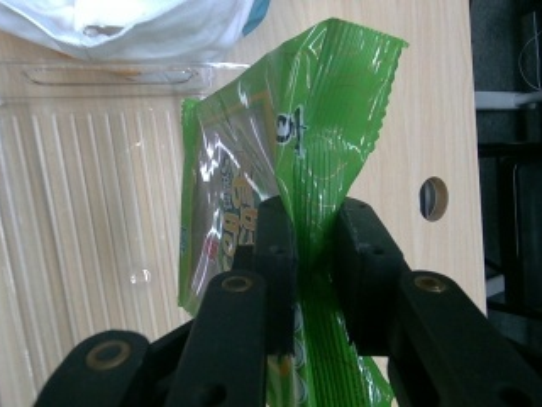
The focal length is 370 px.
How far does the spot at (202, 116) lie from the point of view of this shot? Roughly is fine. 0.17 m
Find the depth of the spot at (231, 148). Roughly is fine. 0.12 m
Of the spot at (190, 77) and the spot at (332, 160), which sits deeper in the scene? The spot at (190, 77)
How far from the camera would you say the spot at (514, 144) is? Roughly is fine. 0.90 m
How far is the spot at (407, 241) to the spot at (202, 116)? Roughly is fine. 0.29 m
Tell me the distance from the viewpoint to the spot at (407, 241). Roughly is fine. 0.39 m
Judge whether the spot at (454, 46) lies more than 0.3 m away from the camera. Yes
